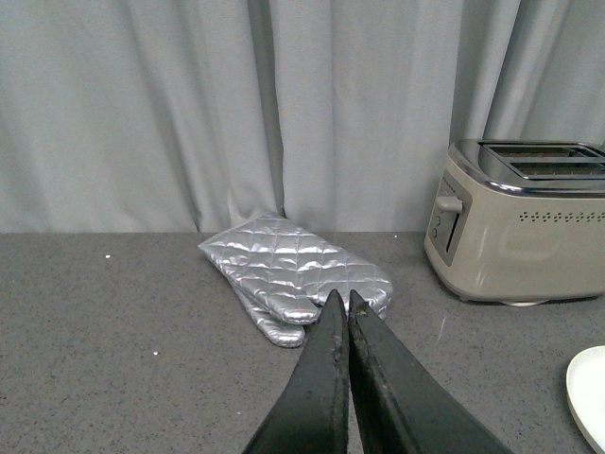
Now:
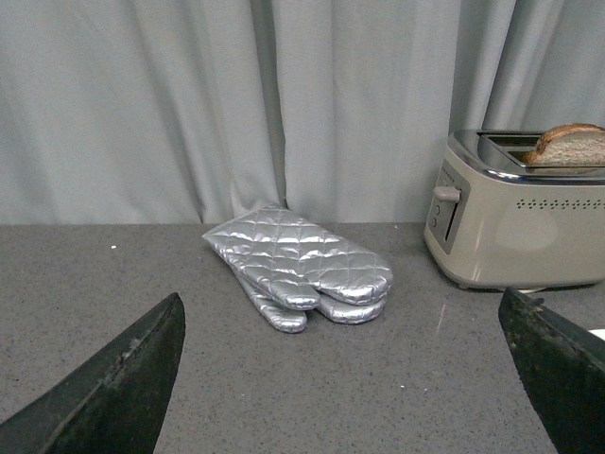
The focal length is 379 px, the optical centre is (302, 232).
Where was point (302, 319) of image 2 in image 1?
[300, 333]
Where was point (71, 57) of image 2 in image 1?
[65, 63]
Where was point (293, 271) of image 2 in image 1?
[291, 284]
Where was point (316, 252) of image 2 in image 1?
[314, 263]
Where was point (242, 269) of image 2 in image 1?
[239, 280]
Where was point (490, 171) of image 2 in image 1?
[491, 183]
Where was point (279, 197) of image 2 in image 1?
[277, 206]
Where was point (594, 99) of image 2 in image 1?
[596, 109]
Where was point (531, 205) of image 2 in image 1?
[534, 218]
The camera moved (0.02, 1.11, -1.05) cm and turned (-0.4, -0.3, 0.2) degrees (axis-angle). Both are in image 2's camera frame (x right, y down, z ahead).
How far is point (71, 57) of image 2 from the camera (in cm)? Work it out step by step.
In image 1: (65, 63)
Lens distortion: small
Corrected for the turn = (65, 63) rotated by (0.4, 0.3, -0.2) degrees = (66, 61)
Disparity in x = 66 − 71 = -5 px, too small to triangulate
Depth by eye ≈ 51.5 cm
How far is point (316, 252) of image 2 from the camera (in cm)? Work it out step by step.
In image 1: (314, 263)
Lens distortion: small
Corrected for the turn = (314, 263) rotated by (0.4, 0.3, -0.2) degrees = (316, 260)
Disparity in y = 260 − 252 = 8 px, too small to triangulate
Depth by eye ≈ 55.3 cm
